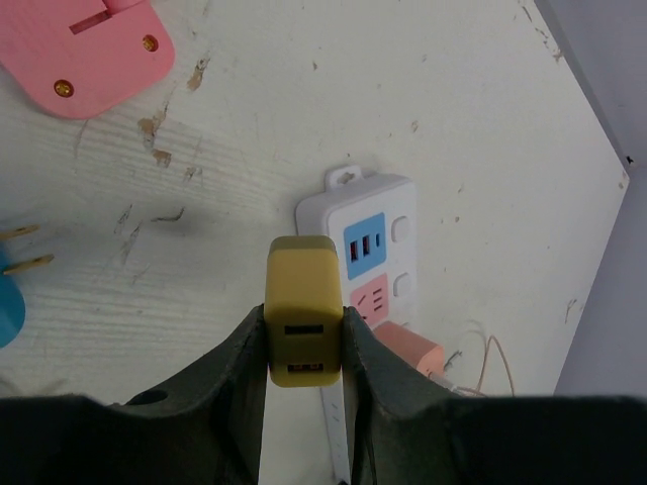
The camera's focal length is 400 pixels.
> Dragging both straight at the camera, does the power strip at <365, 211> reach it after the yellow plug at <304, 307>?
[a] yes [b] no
[a] yes
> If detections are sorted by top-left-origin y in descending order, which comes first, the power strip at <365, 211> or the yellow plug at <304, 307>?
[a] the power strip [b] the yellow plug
[b] the yellow plug
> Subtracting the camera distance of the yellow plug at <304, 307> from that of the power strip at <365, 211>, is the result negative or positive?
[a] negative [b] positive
[b] positive
